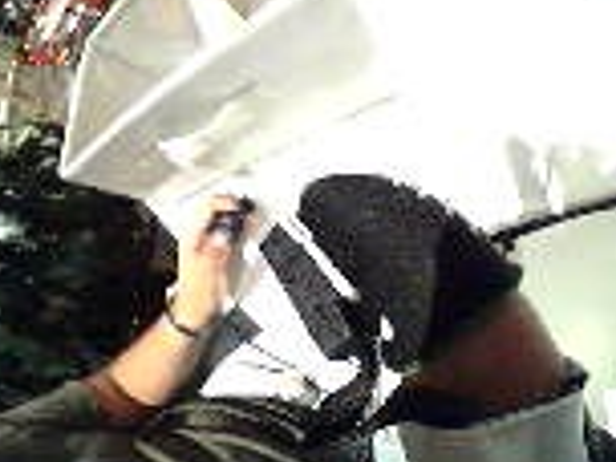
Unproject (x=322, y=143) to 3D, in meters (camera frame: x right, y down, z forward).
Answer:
(0.016, -0.085, 0.305)

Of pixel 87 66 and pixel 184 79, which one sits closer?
pixel 184 79

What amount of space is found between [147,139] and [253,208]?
13.6 cm

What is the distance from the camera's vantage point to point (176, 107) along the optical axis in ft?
0.650

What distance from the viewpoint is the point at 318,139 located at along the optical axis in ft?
1.004

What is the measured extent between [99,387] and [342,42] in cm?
53.7

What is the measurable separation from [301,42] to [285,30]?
1.7 cm

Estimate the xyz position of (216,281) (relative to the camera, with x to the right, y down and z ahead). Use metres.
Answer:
(-0.089, 0.053, 0.312)

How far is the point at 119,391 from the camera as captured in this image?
0.403 metres

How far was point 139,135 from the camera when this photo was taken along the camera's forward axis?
0.723 feet

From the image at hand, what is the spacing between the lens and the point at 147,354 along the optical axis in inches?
14.87

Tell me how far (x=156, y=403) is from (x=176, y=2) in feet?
1.878

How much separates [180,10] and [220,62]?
0.834 feet

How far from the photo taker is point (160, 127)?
217mm

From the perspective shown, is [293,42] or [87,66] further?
[87,66]

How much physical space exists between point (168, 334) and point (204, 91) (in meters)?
0.290

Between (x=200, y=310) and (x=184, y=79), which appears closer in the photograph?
(x=184, y=79)

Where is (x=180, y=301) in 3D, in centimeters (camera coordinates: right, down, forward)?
(-13.2, 8.1, 32.4)

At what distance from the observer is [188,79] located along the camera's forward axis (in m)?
0.172

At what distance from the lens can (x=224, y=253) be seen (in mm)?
290

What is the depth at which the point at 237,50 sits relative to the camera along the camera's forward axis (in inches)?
6.25
